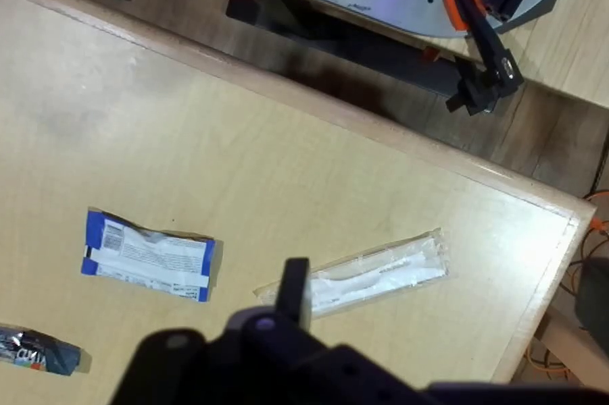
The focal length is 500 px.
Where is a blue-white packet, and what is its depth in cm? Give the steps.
Location: (155, 260)
Opposite edges: (85, 240), (209, 270)
Apparent size = √((209 − 85)² + (270 − 240)²) = 128 px
Actual size ≈ 13.6 cm
Distance from the camera = focal length × actual size / apparent size = 500 × 13.6 / 128 = 53.1 cm
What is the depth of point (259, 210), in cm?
52.5
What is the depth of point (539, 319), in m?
0.533
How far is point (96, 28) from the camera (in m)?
0.499
